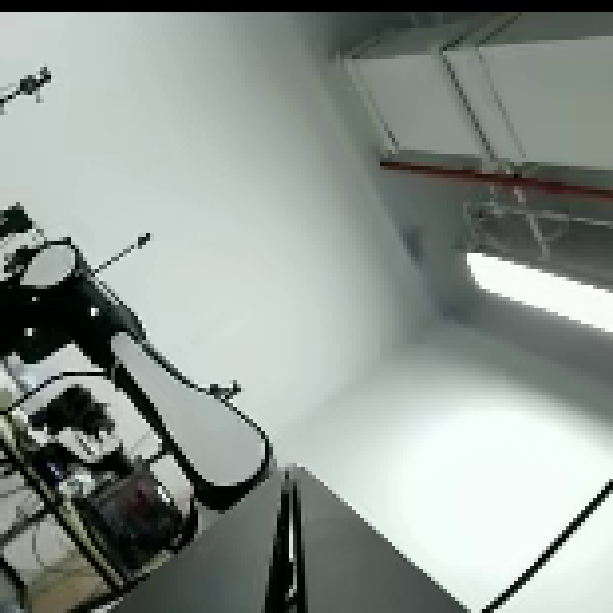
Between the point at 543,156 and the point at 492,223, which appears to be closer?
the point at 543,156

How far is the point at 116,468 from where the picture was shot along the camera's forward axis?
253.2cm

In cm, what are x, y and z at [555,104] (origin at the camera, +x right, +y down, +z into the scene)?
(88.9, -72.0, 345.4)

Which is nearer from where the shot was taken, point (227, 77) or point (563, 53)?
point (563, 53)

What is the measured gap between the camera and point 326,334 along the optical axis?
5256 millimetres

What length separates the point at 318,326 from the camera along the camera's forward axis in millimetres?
5220

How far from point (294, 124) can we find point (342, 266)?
0.824 meters

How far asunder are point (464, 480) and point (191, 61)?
231.7 centimetres

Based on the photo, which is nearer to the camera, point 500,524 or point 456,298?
point 500,524

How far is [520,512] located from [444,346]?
152.9 cm

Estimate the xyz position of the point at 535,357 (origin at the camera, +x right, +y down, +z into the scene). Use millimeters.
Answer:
(1134, 255, 4716)

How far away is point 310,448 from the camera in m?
5.002

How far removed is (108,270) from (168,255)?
307 mm

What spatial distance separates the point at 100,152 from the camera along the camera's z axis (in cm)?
441.3

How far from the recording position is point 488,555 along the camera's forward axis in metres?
3.707

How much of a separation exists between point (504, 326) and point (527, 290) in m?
0.920

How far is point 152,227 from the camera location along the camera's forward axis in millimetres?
4615

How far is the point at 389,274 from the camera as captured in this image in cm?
537.5

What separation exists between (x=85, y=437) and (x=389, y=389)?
2566 millimetres

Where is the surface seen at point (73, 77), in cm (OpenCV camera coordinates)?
(-104.2, -102.5, 427.9)

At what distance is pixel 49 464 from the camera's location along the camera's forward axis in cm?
268.5
